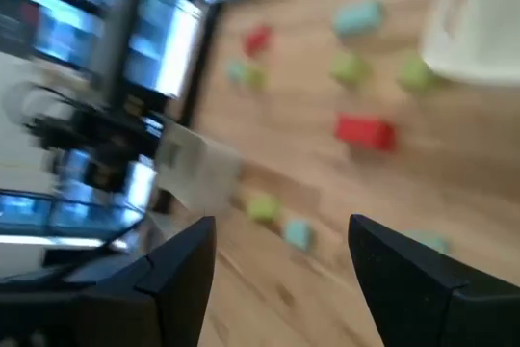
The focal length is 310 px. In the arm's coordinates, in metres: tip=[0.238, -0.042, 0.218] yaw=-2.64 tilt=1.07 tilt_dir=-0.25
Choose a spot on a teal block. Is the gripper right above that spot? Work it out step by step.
Teal block: pixel (358, 18)
Going straight down, the gripper lands at: (513, 248)
Offset right in the image ≈ -0.099 m
Offset up in the image ≈ 0.285 m
Image right, in the arm's axes = (cos(yaw), sin(yaw)) = (cos(-2.64), sin(-2.64)) = (-0.877, -0.481)
Image up, in the arm's axes = (-sin(yaw), cos(yaw)) = (0.481, -0.877)
Move = offset right × image right + offset up × image up = -0.099 × (-0.877, -0.481) + 0.285 × (0.481, -0.877) = (0.224, -0.202) m
Target = tip + move = (0.238, -0.042) + (0.224, -0.202) = (0.462, -0.244) m
Distance to move = √(0.224² + (-0.202)²) = 0.302 m
Lined up (within 0.02 m)? 0.302 ≥ 0.02, so no
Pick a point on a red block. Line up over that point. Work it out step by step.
Red block: pixel (364, 131)
Going straight down, the gripper lands at: (513, 248)
Offset right in the image ≈ -0.099 m
Offset up in the image ≈ 0.126 m
Image right, in the arm's axes = (cos(yaw), sin(yaw)) = (cos(-2.64), sin(-2.64)) = (-0.877, -0.481)
Image up, in the arm's axes = (-sin(yaw), cos(yaw)) = (0.481, -0.877)
Move = offset right × image right + offset up × image up = -0.099 × (-0.877, -0.481) + 0.126 × (0.481, -0.877) = (0.147, -0.063) m
Target = tip + move = (0.238, -0.042) + (0.147, -0.063) = (0.385, -0.105) m
Distance to move = √(0.147² + (-0.063)²) = 0.160 m
Lined up to begin with (within 0.02 m)? 0.160 ≥ 0.02, so no
